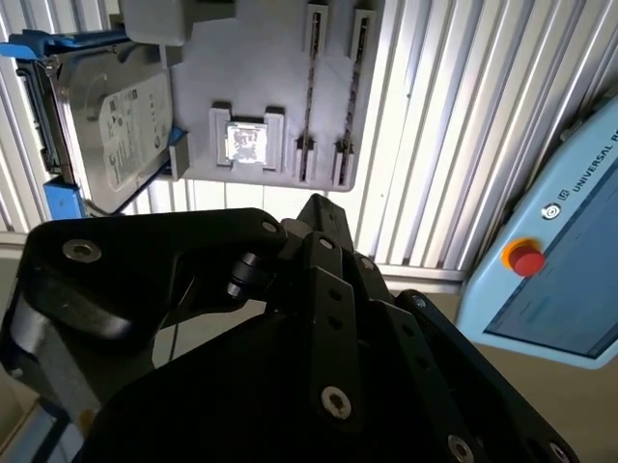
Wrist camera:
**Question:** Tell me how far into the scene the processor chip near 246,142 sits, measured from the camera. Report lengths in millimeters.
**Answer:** About 339 mm

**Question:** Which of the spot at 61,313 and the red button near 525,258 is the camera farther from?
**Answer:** The red button near 525,258

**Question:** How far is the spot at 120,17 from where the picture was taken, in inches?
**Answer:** About 10.7 in

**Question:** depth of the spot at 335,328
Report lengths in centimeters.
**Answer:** About 8.2 cm

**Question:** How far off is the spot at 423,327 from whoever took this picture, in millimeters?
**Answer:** About 106 mm

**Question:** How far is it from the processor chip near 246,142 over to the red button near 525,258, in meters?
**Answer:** About 0.277 m

